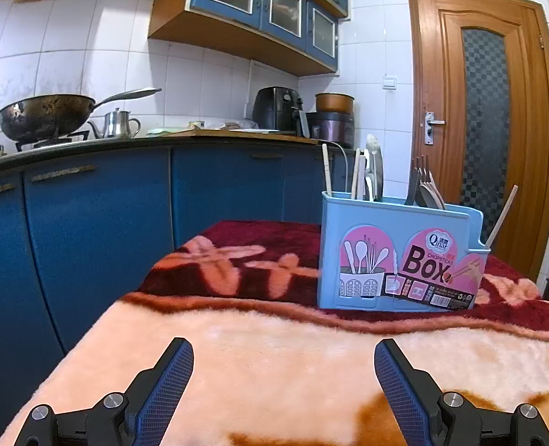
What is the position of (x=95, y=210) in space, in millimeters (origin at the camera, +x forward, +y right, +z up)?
(553, -403, 42)

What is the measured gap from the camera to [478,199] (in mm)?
1200

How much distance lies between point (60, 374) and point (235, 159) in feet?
2.56

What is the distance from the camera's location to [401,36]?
1.31 m

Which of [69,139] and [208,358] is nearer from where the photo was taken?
[208,358]

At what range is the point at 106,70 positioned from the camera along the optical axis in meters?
0.88

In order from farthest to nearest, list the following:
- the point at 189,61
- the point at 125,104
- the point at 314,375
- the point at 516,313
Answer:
the point at 189,61 → the point at 125,104 → the point at 516,313 → the point at 314,375

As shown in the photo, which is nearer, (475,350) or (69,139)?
(475,350)

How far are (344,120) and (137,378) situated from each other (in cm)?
158.8

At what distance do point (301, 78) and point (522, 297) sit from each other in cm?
187.5

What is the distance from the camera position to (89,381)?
5.74 inches

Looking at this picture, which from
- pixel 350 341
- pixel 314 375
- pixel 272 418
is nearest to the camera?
pixel 272 418

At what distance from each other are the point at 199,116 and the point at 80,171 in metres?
0.88

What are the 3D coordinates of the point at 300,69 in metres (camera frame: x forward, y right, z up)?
(1.622, 0.153, 0.985)

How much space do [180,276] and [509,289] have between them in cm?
45.6

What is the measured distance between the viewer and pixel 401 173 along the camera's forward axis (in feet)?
4.93

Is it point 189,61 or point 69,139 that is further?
point 189,61

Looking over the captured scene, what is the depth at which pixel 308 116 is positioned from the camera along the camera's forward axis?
1519mm

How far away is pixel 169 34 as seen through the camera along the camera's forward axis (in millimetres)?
987

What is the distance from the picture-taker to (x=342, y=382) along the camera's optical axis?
0.536ft

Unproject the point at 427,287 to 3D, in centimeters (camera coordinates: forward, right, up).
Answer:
(24.9, 15.2, -6.0)

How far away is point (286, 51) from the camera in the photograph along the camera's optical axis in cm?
130.2

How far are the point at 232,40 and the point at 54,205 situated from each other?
3.586ft
